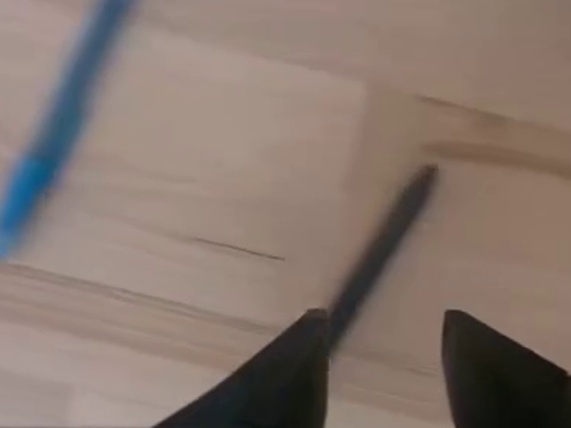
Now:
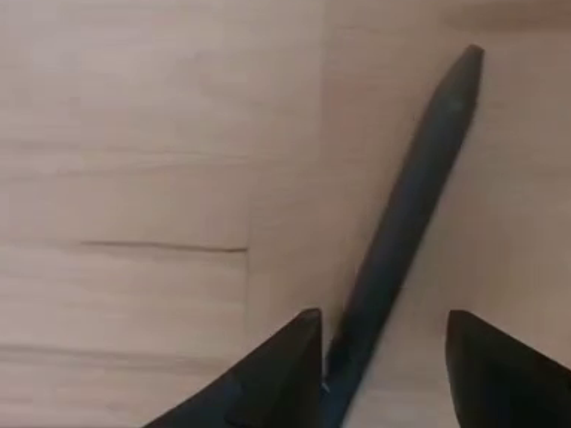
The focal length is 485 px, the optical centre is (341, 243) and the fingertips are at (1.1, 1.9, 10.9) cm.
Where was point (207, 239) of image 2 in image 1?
[262, 249]
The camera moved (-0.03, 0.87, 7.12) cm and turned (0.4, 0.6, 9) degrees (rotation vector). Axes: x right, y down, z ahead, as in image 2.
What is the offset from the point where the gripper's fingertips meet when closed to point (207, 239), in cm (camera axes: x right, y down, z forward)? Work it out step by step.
In image 1: (262, 249)
Lens distortion: small
Corrected for the turn = (262, 249) rotated by (-0.4, -0.6, -9) degrees = (259, 265)
Shift in x = 259 - 207 = 52 px
Pixels from centre = 259 - 341 = -82 px
Depth = (focal length * move right - pixels from centre * move ahead) / shift = (485 * (-0.03) - (-82) * 7.12) / 52 = (-14.55 - (-583.84)) / 52 = 569.29 / 52 = 10.9 cm
Right of the camera = (x - centre x) * depth / focal length = (207 - 341) * 10.9 / 485 = -3.0 cm
Down from the camera = (y - centre y) * depth / focal length = (239 - 243) * 10.9 / 485 = -0.1 cm
Offset = (right, down, depth) - fingertips = (-3.0, -0.1, 10.9) - (1.1, 1.9, 10.9) = (-4.1, -2.0, 0.0) cm
Between the fingers? maybe
